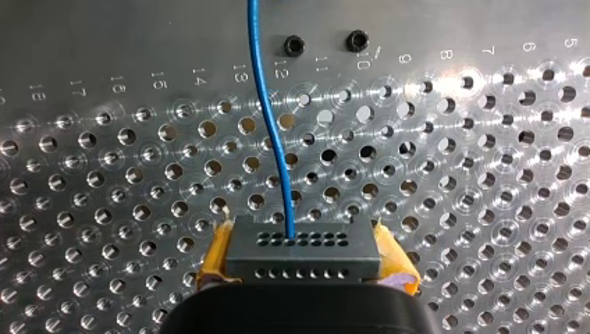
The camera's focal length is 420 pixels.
I'd like to know the distance between the surface at x=240, y=82 and the surface at x=170, y=121. Say it as you would aloud.

Forty millimetres

Looking at this photo, what's the depth of the surface at x=170, y=121? Say it as you would aloud.

Two hundred ten millimetres

Can you tell how far the surface at x=489, y=39 is from the camera? Say it as you would aloud.

Two hundred two millimetres

Let me know whether the surface at x=95, y=206 is farther from the camera than 130 millimetres. (Y/N)

Y

Quick one: depth of the surface at x=472, y=177? Say it as you would aloud.

Two hundred seventeen millimetres

Give me the direct distance from the surface at x=489, y=39 to the surface at x=472, y=177. Say it as you would aloud.

Sixty-eight millimetres

Are the camera and the surface at x=572, y=210 separated by more than 120 millimetres? (Y/N)

Y

Is the surface at x=49, y=262 at less than 130 millimetres from the camera? (Y/N)

N

